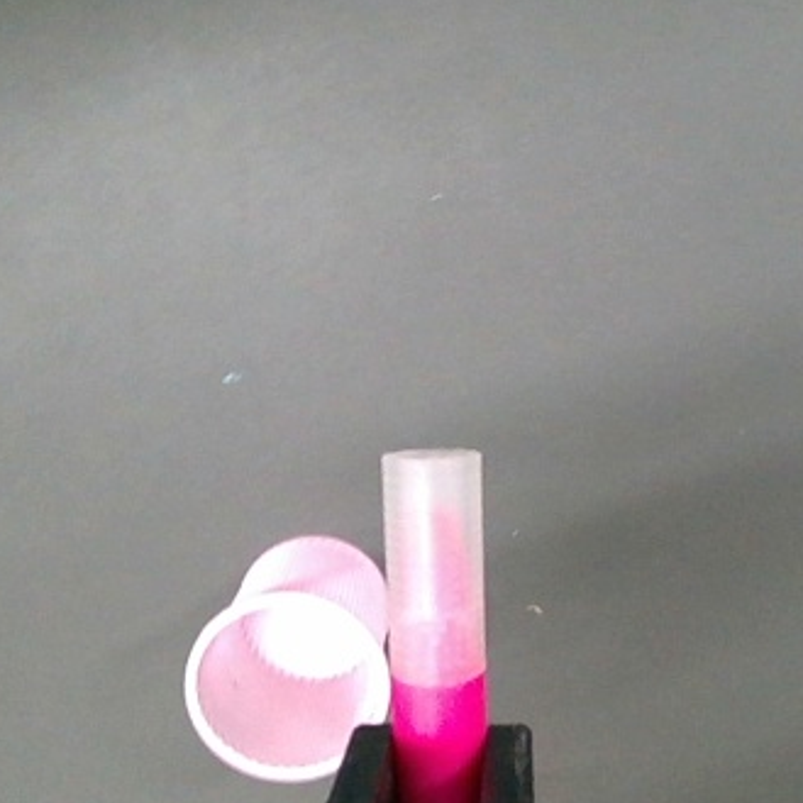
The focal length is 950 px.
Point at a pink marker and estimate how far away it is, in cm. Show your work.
Location: (428, 484)
Edge pixels: (394, 745), (482, 743)
Apparent size = sqrt((482 - 394)^2 + (745 - 743)^2) = 88 px
True size: about 1.4 cm
Distance = focal length * true size / apparent size = 950 * 1.4 / 88 = 15.1 cm
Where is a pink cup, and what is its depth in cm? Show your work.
Location: (286, 672)
Edge pixels: (286, 543), (286, 779)
Apparent size = 779 - 543 = 236 px
True size: about 11.9 cm
Distance = focal length * true size / apparent size = 950 * 11.9 / 236 = 47.9 cm
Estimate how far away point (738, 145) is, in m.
0.47
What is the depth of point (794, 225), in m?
0.48
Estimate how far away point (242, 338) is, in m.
0.48
